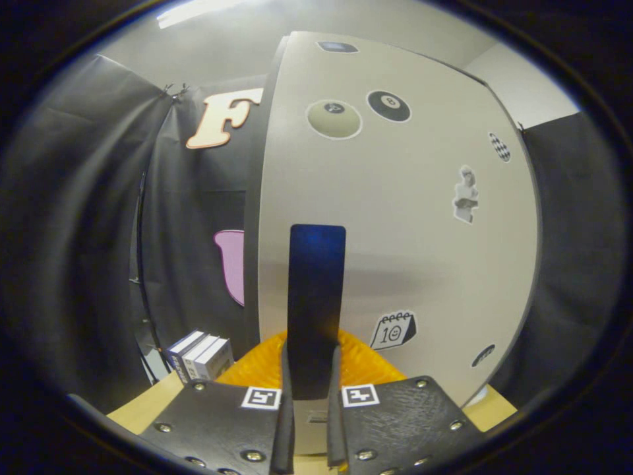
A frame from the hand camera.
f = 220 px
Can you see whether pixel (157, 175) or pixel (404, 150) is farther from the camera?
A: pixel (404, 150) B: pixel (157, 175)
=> B: pixel (157, 175)
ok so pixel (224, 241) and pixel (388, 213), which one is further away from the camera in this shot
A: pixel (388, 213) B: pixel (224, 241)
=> B: pixel (224, 241)
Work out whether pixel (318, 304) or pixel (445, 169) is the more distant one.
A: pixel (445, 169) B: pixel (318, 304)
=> A: pixel (445, 169)
